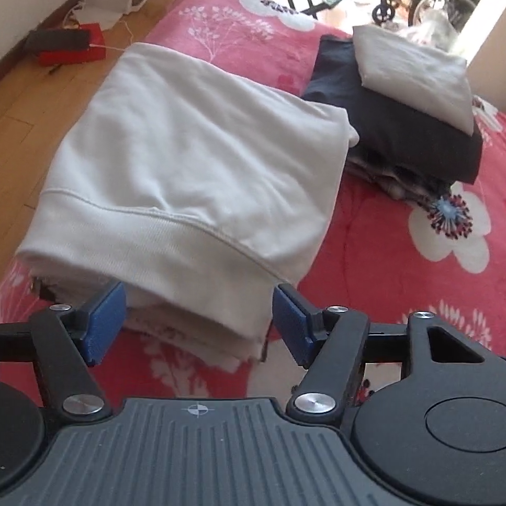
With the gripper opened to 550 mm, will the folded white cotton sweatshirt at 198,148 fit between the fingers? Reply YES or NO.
YES
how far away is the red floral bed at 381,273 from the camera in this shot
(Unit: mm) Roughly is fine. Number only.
493
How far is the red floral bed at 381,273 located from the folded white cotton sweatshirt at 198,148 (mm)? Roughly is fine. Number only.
319
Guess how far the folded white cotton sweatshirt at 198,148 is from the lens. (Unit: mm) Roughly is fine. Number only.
361
